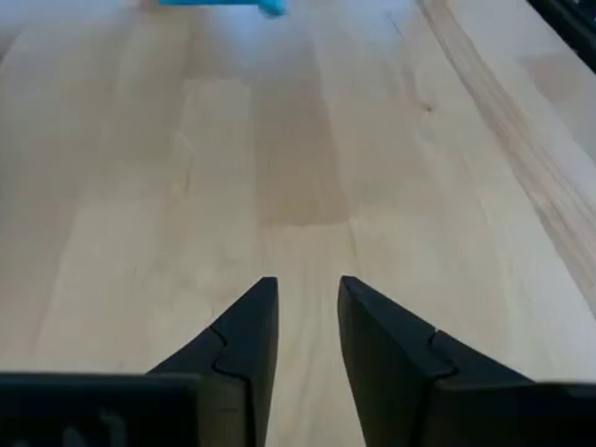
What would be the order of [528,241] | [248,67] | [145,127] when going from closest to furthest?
[528,241], [145,127], [248,67]

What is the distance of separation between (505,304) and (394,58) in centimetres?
19.2

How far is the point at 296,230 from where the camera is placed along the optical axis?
7.86 inches

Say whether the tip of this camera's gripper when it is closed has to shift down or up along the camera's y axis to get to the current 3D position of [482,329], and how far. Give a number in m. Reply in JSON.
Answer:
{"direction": "down", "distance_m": 0.024}

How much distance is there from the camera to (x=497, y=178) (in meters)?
0.227

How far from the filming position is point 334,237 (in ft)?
0.649

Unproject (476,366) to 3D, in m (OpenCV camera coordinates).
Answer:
(0.027, 0.022, 0.063)

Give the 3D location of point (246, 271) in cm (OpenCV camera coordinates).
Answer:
(-2.4, 2.2, 18.4)

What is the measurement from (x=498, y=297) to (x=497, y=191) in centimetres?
6.4

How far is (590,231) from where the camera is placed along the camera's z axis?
20.8 cm

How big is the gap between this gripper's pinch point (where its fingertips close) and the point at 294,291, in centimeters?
7.0

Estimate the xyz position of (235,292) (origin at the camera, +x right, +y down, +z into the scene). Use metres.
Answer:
(-0.028, 0.031, 0.177)

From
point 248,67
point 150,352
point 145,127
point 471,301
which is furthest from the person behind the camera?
point 248,67

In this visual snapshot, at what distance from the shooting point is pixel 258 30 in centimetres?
31.5

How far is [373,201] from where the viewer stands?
0.213 metres

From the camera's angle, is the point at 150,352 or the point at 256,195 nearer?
the point at 150,352

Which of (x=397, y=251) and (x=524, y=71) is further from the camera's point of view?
(x=524, y=71)

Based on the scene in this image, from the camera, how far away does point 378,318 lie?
8.0 cm

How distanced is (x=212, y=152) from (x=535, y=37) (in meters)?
0.263

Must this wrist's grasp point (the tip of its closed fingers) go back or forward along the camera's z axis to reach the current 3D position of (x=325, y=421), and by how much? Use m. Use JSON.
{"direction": "forward", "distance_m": 0.038}

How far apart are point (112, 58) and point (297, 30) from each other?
0.143 metres

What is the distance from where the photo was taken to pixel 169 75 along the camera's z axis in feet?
0.908

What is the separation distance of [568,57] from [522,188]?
0.146 metres

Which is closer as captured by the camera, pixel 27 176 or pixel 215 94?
pixel 27 176

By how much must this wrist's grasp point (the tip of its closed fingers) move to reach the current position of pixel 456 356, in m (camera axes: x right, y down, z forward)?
(0.025, 0.001, -0.044)

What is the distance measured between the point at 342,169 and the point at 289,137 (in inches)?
1.55

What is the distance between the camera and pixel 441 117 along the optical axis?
25.7cm
